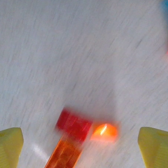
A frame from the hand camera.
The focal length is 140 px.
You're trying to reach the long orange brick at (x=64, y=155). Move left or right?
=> left
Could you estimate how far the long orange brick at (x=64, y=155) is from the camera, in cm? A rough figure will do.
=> 18 cm
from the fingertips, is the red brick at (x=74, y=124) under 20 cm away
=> yes
